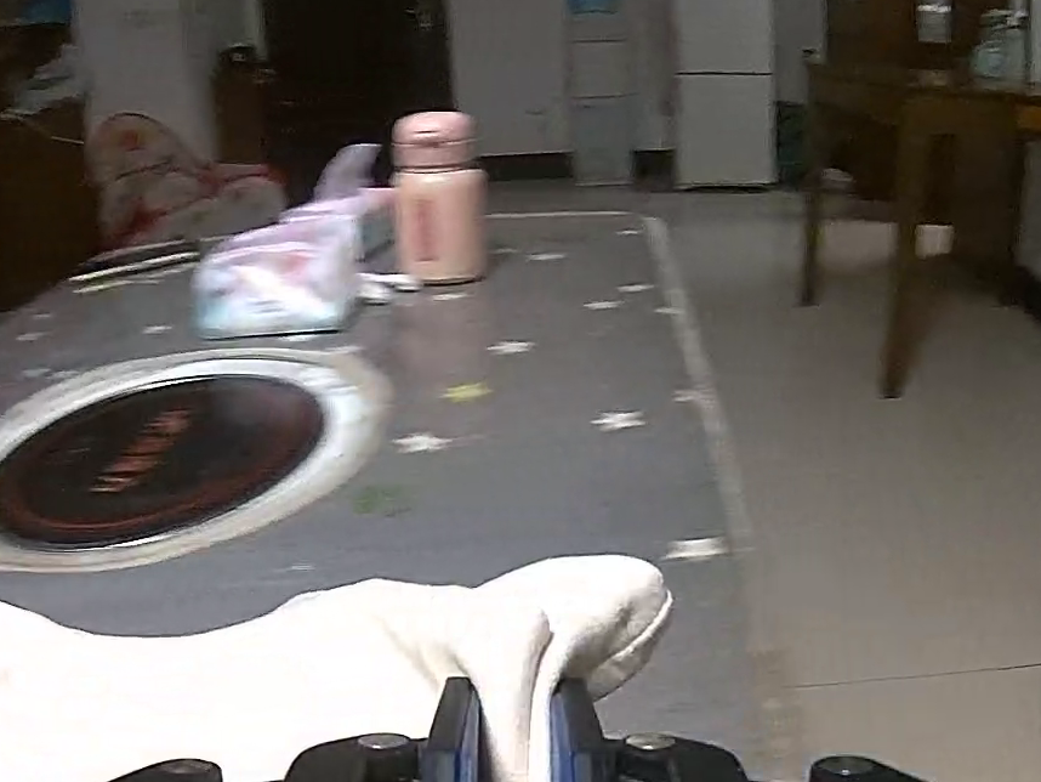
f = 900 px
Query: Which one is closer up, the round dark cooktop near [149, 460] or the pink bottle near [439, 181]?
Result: The round dark cooktop is nearer.
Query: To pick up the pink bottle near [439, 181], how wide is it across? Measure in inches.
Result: The pink bottle near [439, 181]: about 3.1 inches.
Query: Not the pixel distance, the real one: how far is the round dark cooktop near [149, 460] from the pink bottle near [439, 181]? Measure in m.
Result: That's roughly 0.358 metres.
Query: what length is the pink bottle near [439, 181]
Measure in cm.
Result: close to 15.0 centimetres
